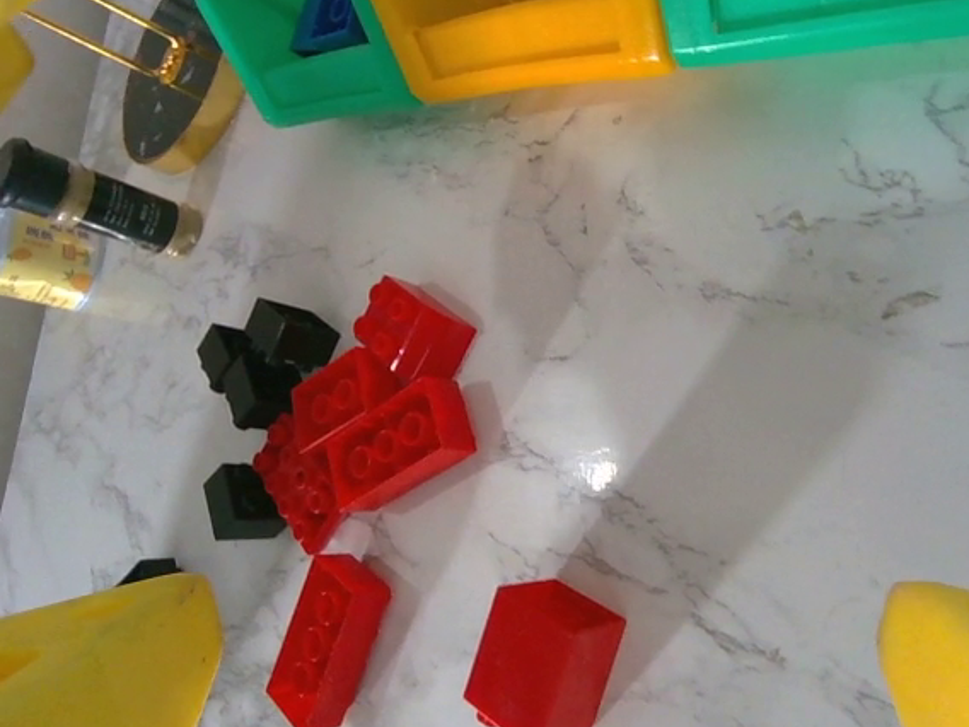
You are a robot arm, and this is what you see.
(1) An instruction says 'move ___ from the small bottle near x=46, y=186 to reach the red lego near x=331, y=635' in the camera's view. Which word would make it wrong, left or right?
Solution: Left
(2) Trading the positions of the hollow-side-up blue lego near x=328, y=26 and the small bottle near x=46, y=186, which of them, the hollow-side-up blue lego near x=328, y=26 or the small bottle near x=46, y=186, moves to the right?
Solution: The small bottle
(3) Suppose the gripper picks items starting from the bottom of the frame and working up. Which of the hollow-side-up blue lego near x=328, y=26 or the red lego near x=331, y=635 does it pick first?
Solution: The red lego
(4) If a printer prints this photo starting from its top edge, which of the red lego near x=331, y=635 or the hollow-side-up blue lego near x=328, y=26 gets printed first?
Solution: The hollow-side-up blue lego
